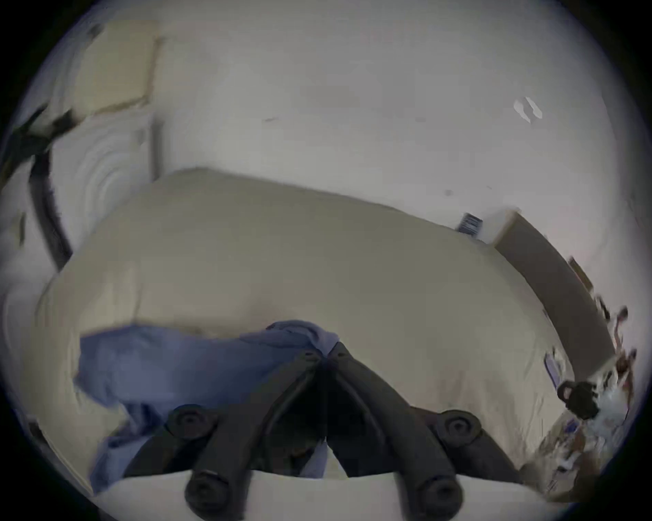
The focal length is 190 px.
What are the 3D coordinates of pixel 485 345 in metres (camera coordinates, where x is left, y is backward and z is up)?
(-0.457, -0.399, -0.242)

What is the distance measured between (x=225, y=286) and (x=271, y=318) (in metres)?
0.117

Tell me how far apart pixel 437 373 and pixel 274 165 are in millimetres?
923

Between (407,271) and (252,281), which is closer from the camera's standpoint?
(252,281)

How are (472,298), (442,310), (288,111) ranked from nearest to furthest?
(442,310)
(472,298)
(288,111)

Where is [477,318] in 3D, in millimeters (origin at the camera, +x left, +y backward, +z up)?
(-478, -476, -182)

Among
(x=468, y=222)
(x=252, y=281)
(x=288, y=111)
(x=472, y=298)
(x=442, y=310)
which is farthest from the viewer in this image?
(x=468, y=222)

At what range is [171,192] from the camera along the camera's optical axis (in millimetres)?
556

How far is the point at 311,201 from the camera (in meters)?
0.758

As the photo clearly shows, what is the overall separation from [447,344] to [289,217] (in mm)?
585

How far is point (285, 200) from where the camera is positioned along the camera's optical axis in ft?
2.319

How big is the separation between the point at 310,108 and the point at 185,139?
60.3 cm

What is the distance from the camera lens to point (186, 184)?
0.629 m

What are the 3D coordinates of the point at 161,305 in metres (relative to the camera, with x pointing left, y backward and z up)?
(0.310, -0.276, -0.083)

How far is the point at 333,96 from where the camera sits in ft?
1.945

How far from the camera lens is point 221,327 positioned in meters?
0.293

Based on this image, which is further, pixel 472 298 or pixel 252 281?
pixel 472 298

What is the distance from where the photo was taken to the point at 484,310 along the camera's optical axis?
512mm

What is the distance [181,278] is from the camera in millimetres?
333

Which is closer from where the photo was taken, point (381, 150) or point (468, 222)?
point (381, 150)

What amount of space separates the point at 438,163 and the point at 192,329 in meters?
1.082

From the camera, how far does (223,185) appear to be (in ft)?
2.256

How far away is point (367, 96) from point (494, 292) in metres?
0.970
